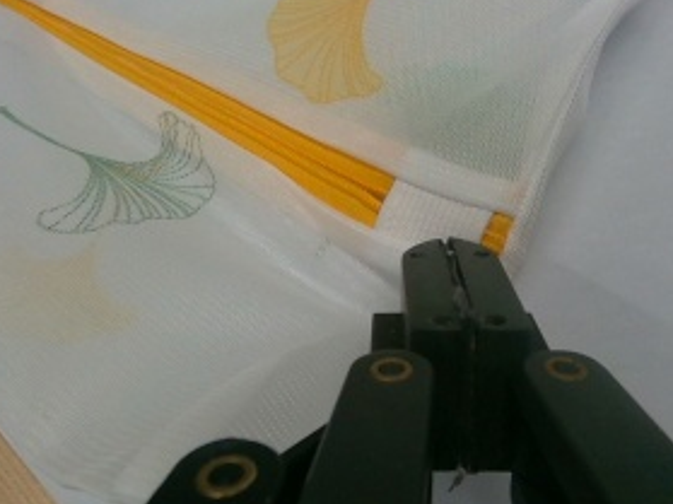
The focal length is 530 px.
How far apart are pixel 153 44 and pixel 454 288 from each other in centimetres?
13.1

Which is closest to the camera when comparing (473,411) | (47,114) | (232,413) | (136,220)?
(473,411)

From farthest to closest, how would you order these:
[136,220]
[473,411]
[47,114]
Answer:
[47,114] → [136,220] → [473,411]

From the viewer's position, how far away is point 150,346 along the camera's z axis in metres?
0.110

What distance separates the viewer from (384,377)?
6.5 cm

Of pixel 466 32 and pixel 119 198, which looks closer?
pixel 466 32

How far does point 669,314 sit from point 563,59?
6.3 cm

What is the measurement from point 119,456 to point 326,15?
113 millimetres

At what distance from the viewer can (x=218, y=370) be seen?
0.103 metres

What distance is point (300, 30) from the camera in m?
0.140

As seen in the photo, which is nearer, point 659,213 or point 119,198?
point 659,213

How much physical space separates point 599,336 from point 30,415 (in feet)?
0.372

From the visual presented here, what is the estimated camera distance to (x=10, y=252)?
0.142 meters

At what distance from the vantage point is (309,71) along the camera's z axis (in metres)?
0.129

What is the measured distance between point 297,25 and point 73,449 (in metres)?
0.111

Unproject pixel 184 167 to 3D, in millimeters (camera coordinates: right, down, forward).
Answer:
(-36, -20, 132)

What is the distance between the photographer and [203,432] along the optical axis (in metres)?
0.098

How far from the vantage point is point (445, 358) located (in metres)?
0.070

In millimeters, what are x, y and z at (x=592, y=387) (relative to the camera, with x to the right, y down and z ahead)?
(30, 16, 59)

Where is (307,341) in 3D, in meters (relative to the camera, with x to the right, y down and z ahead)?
(-0.005, 0.017, 0.099)

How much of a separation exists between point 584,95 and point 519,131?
0.089 feet

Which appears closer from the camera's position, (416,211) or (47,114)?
(416,211)

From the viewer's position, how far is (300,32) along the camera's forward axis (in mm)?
139
